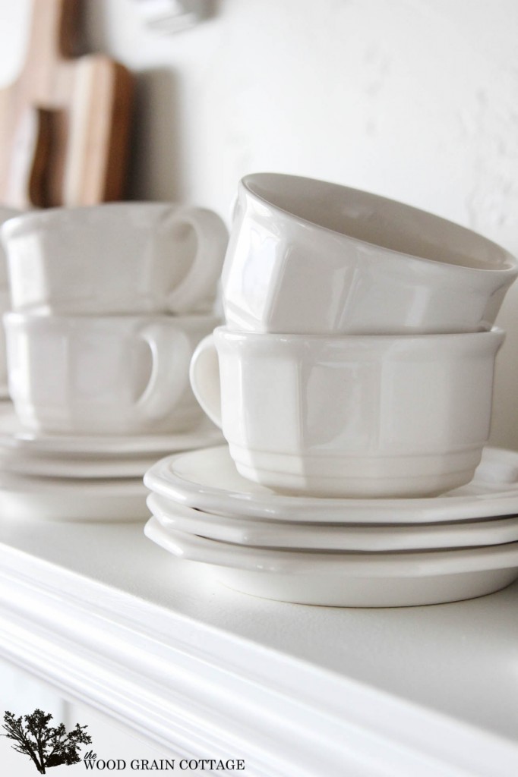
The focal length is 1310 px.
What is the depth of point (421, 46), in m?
0.565
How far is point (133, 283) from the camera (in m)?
0.540
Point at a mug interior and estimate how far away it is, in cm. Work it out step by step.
Location: (379, 221)
Edge pixels: (244, 180), (516, 263)
Span in pixels = sqrt((516 - 244)^2 + (263 - 180)^2) = 284 px
True span ≈ 10.3 cm
Depth = focal length * true span / span in pixels = 1310 * 10.3 / 284 = 47.5 cm
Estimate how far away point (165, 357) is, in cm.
52.8
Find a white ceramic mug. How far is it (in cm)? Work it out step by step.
Location: (351, 409)
Edge pixels: (199, 401), (488, 416)
Span in pixels = sqrt((488 - 199)^2 + (416 - 401)^2) = 289 px
True span ≈ 9.1 cm
Depth = focal length * true span / span in pixels = 1310 * 9.1 / 289 = 41.2 cm
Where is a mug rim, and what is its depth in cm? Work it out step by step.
Location: (357, 338)
Edge pixels: (215, 338), (504, 338)
Span in pixels = 504 - 215 = 289 px
True span ≈ 9.0 cm
Depth = focal length * true span / span in pixels = 1310 * 9.0 / 289 = 40.8 cm
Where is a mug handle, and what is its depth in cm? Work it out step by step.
Location: (200, 260)
Edge pixels: (190, 313), (206, 209)
Span in pixels = sqrt((206 - 190)^2 + (313 - 209)^2) = 105 px
True span ≈ 4.4 cm
Depth = focal length * true span / span in pixels = 1310 * 4.4 / 105 = 54.9 cm
